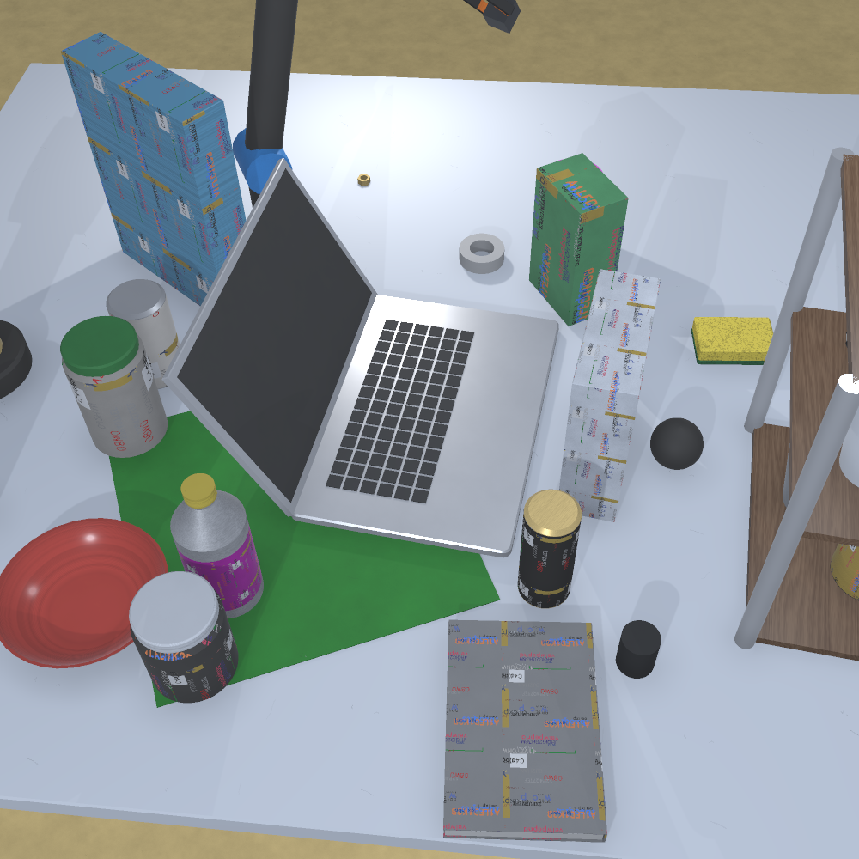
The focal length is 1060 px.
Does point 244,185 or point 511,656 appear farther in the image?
point 244,185

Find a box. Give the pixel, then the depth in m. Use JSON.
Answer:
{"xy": [607, 391], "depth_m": 0.972}

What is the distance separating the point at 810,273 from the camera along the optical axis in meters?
1.012

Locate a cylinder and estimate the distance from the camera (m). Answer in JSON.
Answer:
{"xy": [638, 648], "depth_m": 0.972}

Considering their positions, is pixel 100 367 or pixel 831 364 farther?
pixel 100 367

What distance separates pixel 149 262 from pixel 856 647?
953 mm

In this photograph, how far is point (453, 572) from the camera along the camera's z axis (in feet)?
3.546

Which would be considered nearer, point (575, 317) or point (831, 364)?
point (831, 364)

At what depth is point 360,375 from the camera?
1.245 m

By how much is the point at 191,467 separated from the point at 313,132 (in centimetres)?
64.5

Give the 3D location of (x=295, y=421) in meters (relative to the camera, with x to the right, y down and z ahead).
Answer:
(-0.145, -0.009, 1.145)

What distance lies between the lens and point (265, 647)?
3.379 feet

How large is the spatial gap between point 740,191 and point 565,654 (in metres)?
0.788

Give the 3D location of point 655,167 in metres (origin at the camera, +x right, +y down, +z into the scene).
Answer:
(0.324, -0.375, 1.516)

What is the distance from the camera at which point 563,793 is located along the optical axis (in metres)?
0.913

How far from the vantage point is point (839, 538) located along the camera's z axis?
0.878m

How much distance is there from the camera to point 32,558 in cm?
106.9

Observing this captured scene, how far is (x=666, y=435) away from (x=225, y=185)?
0.561m

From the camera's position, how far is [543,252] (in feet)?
4.257
